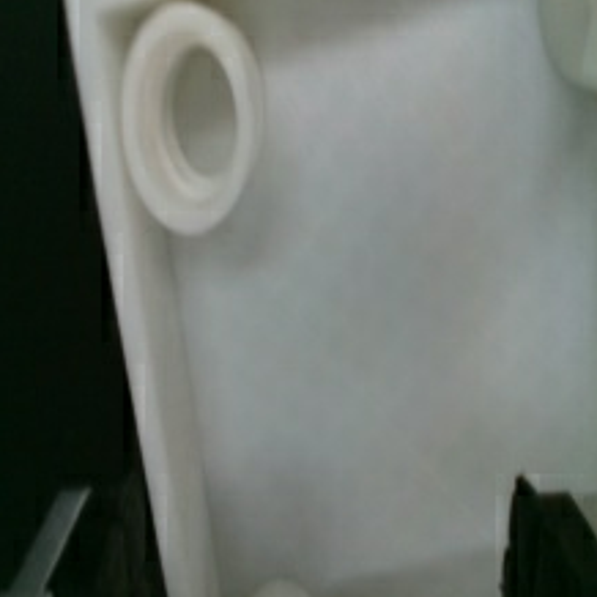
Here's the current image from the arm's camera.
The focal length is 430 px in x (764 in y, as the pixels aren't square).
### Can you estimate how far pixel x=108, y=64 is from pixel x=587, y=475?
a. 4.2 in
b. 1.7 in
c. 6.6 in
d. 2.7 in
c

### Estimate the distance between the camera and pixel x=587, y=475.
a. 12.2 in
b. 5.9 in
b

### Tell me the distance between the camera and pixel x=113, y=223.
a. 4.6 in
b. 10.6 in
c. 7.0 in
a

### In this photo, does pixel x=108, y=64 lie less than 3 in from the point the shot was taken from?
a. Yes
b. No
b

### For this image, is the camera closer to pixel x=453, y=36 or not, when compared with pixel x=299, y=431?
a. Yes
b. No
a

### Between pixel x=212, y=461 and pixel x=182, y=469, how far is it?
0.7 in

